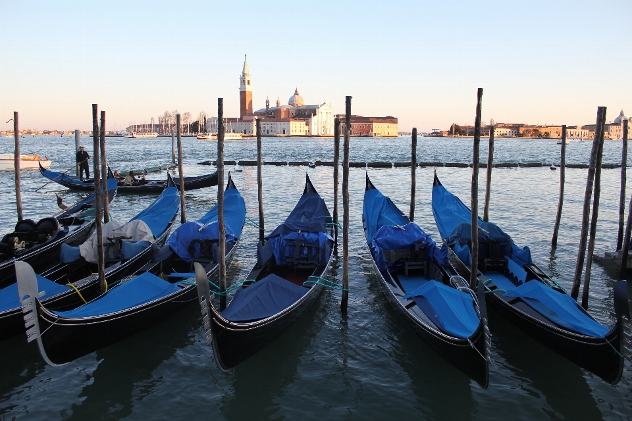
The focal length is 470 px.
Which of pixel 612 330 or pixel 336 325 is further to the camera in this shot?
pixel 336 325

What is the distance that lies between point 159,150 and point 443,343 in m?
41.1

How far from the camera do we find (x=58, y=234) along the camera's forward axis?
6.74 meters

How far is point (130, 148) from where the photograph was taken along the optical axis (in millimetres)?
47312

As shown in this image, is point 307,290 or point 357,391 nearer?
point 357,391

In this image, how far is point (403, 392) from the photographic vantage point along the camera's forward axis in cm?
375

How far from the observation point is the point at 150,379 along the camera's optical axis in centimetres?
389

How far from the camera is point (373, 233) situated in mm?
7047

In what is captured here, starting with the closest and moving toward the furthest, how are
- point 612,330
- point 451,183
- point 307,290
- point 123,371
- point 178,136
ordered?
1. point 612,330
2. point 123,371
3. point 307,290
4. point 178,136
5. point 451,183

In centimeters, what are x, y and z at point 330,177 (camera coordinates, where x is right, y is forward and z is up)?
(62, 1958, 139)

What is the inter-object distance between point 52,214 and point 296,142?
175 ft

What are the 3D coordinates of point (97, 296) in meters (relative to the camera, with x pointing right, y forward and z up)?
(-2.26, 4.86, -0.89)

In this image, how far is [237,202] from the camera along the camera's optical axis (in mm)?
8312

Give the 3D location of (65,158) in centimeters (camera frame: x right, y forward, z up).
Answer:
(-1652, 3092, 345)

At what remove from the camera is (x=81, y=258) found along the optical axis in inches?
217

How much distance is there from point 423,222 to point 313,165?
14029 millimetres

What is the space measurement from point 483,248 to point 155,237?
4751mm

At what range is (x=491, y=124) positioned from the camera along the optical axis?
7199 mm

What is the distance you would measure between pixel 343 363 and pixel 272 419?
0.95 metres

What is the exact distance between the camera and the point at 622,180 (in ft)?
22.2

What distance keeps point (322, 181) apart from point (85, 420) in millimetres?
15155

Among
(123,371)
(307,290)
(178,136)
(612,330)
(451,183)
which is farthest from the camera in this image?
(451,183)

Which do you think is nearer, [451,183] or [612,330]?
[612,330]
